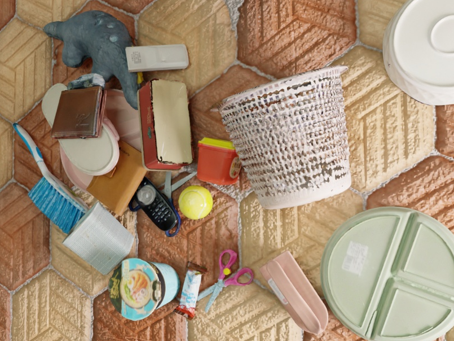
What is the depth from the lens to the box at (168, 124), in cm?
99.3
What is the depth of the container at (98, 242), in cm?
104.1
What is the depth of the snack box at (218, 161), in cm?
95.7
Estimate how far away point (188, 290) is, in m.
0.984
